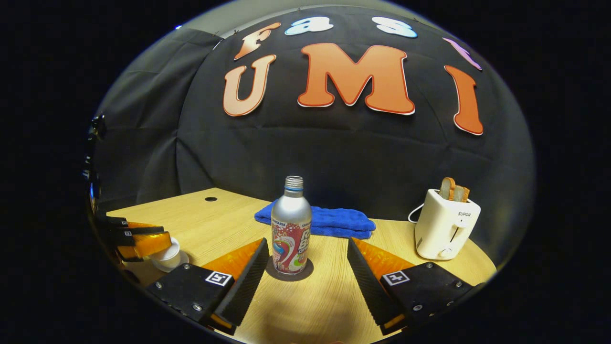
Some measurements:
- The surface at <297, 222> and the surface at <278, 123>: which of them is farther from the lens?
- Between the surface at <297, 222> and the surface at <278, 123>, the one lying at greater depth is the surface at <278, 123>.
